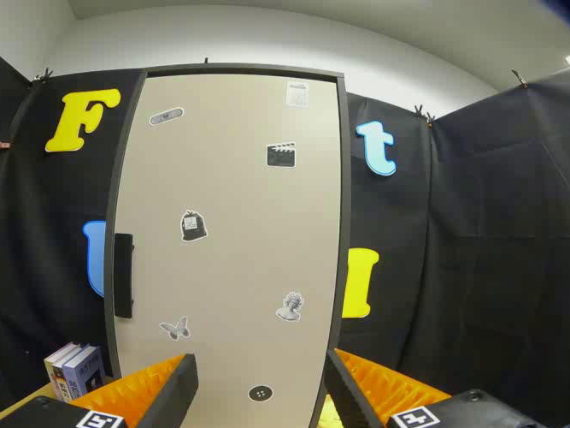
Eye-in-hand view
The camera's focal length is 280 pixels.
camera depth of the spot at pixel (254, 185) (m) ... 0.42
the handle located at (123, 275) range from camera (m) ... 0.37
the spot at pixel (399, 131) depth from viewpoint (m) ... 1.21
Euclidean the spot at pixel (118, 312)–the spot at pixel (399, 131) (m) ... 1.33
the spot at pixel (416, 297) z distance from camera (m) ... 1.12
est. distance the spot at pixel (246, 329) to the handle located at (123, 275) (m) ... 0.22
